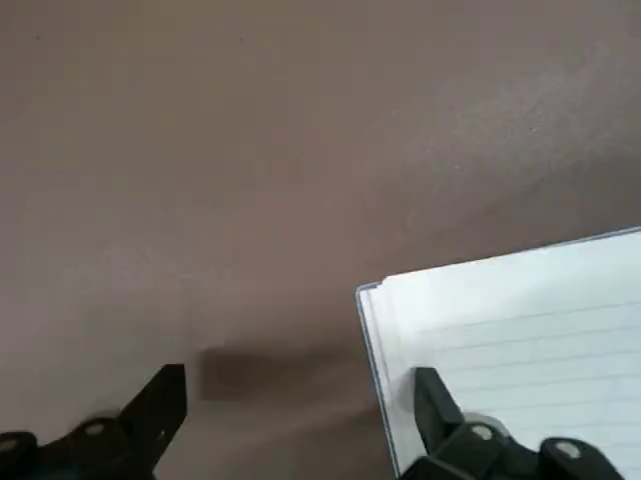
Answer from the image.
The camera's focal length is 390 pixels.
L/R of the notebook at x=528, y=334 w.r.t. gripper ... right
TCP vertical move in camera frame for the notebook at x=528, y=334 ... up
